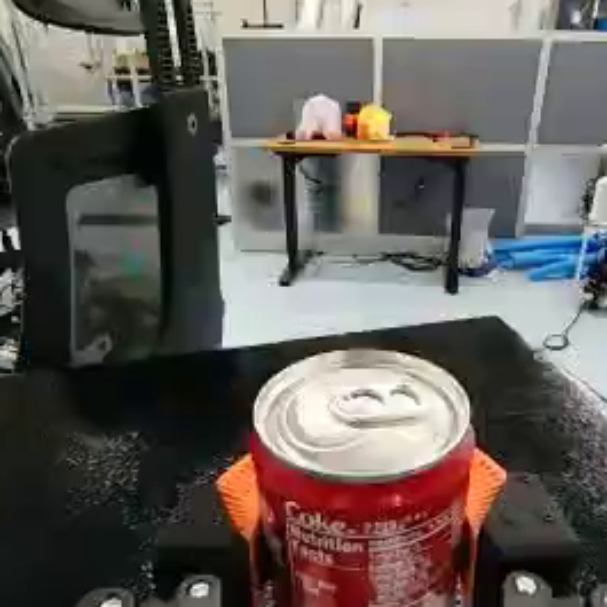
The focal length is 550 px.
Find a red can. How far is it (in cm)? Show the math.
Location: (365, 434)
Edges: (266, 540), (459, 540)
Span in pixels = 459 − 266 = 193 px
Real span ≈ 5.0 cm
Distance = focal length × real span / span in pixels = 550 × 5.0 / 193 = 14.2 cm
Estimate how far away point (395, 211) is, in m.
3.23
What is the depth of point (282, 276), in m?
3.09
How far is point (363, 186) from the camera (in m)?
3.19
